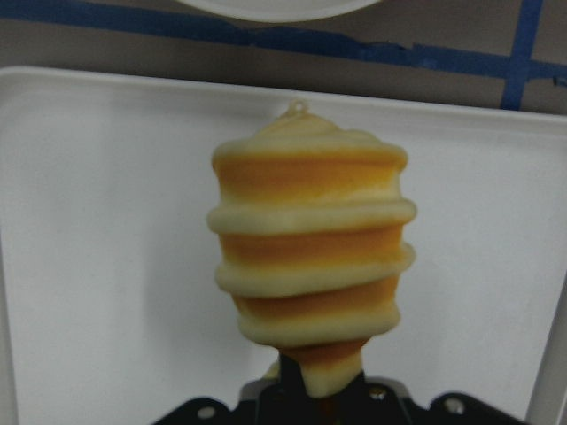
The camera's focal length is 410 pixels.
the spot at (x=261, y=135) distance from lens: 4.6in
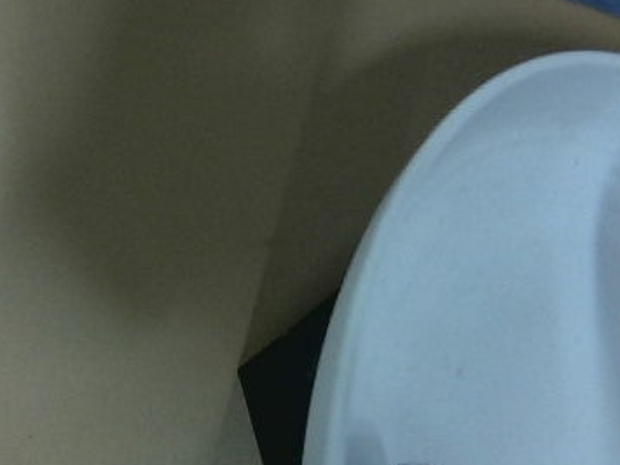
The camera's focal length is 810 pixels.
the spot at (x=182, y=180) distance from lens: 8.3in
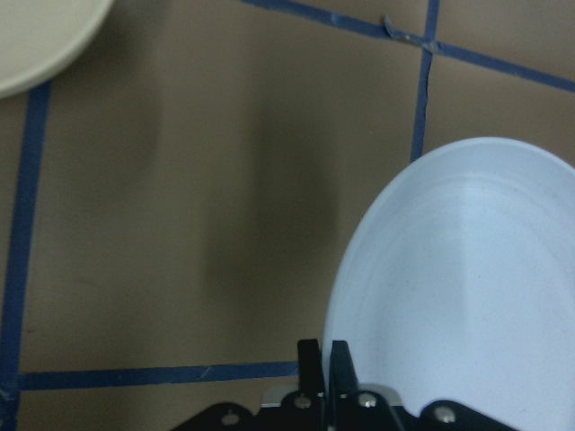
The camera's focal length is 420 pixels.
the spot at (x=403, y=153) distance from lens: 12.0in
